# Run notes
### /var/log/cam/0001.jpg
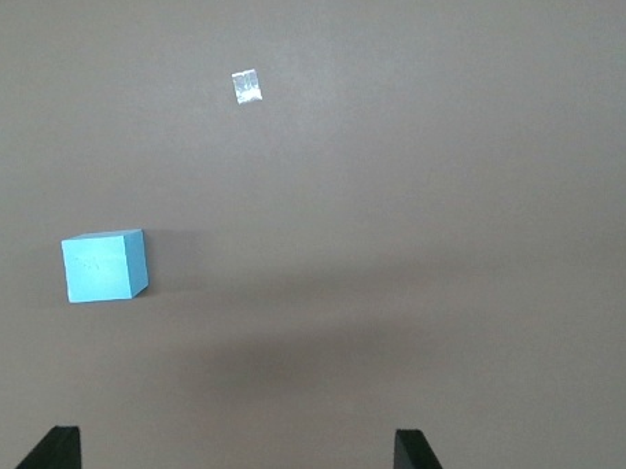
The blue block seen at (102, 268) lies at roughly 48.3 centimetres from the camera.
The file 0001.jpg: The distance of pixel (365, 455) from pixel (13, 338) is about 40.3 centimetres.
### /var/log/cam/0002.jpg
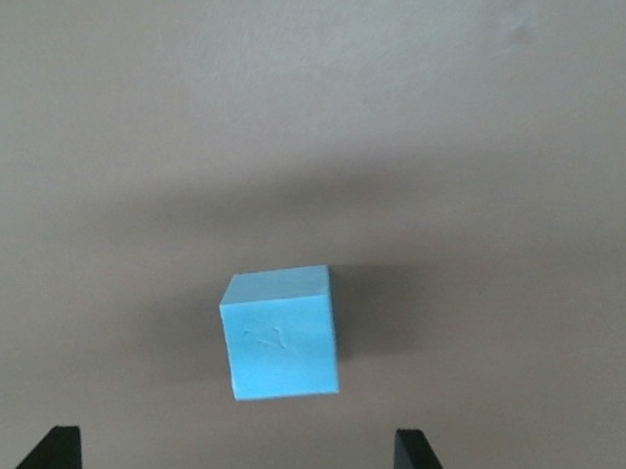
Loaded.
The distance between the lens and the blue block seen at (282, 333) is 30.2 centimetres.
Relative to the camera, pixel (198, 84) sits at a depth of 32.6 centimetres.
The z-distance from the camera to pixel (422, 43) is 32.0 centimetres.
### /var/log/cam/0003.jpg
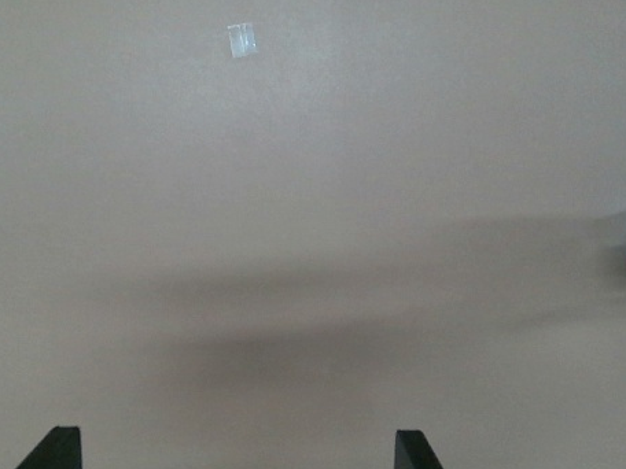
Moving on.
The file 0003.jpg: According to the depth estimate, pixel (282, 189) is 54.1 centimetres from the camera.
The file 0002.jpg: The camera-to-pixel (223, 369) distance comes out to 37.3 centimetres.
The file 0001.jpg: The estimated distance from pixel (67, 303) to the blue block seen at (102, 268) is 9.9 centimetres.
